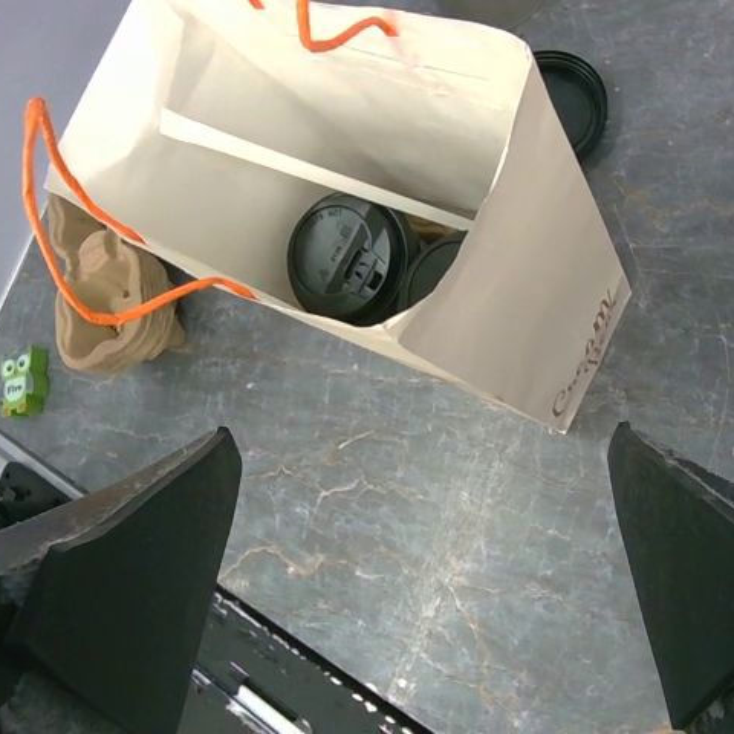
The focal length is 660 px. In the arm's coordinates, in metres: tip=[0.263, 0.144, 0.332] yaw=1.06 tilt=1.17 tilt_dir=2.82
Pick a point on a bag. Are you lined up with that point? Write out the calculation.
Bag: at (231, 123)
Going straight down, the gripper lands at: (620, 505)
Offset right in the picture ~ -0.175 m
Offset up in the picture ~ 0.208 m
Picture right, in the arm's axes = (cos(yaw), sin(yaw)) = (cos(1.06), sin(1.06)) = (0.489, 0.872)
Picture up, in the arm's axes = (-sin(yaw), cos(yaw)) = (-0.872, 0.489)
Move = offset right * picture right + offset up * picture up = -0.175 * (0.489, 0.872) + 0.208 * (-0.872, 0.489) = (-0.267, -0.051) m
New position = tip + move = (0.263, 0.144) + (-0.267, -0.051) = (-0.004, 0.093) m
Distance to move = sqrt((-0.267)**2 + (-0.051)**2) = 0.272 m
Lined up (within 0.02 m)? 0.272 >= 0.02, so no
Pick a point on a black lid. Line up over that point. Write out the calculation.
Black lid: at (354, 240)
Going straight down, the gripper lands at: (620, 505)
Offset right in the picture ~ -0.137 m
Offset up in the picture ~ 0.161 m
Picture right, in the arm's axes = (cos(yaw), sin(yaw)) = (cos(1.06), sin(1.06)) = (0.489, 0.872)
Picture up, in the arm's axes = (-sin(yaw), cos(yaw)) = (-0.872, 0.489)
Move = offset right * picture right + offset up * picture up = -0.137 * (0.489, 0.872) + 0.161 * (-0.872, 0.489) = (-0.207, -0.041) m
New position = tip + move = (0.263, 0.144) + (-0.207, -0.041) = (0.056, 0.103) m
Distance to move = sqrt((-0.207)**2 + (-0.041)**2) = 0.211 m
Already lined up (within 0.02 m)? 0.211 >= 0.02, so no
